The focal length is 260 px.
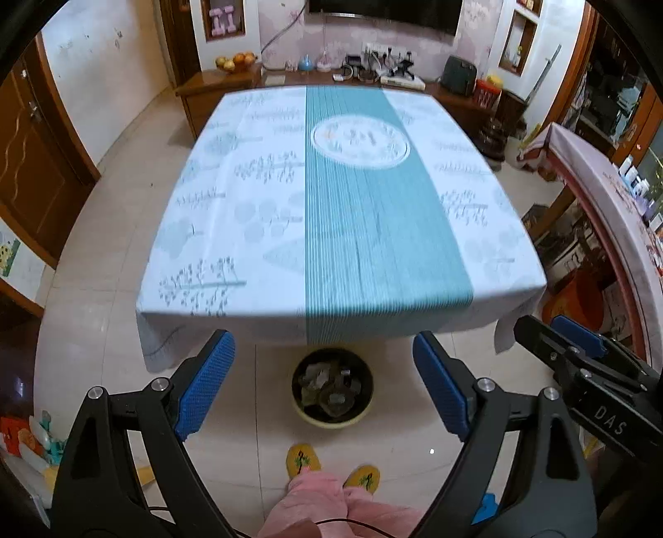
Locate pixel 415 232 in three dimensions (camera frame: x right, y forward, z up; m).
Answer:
(0.141, 0.386, 0.046)

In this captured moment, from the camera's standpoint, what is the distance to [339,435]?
0.785 m

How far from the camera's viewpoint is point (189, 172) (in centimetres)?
43.6

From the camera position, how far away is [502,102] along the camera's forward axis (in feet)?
4.982

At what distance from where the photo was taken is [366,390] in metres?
0.734

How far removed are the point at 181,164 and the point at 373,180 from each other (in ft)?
5.198

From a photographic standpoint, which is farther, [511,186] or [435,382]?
[511,186]

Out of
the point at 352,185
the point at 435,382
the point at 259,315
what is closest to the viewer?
the point at 435,382

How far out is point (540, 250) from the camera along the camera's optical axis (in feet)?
3.941

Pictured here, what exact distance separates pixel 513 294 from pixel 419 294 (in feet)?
0.640

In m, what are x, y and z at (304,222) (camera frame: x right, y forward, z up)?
(-0.034, 0.384, 0.059)

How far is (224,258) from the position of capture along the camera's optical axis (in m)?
0.345

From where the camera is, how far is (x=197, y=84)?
120.9 centimetres

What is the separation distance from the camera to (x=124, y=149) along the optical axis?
1.611m

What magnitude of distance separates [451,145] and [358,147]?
0.250 m

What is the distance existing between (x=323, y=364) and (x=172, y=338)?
1.790 feet

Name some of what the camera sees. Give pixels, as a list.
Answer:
- floor [103,289]
- trash bin [331,418]

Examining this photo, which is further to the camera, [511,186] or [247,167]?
[511,186]
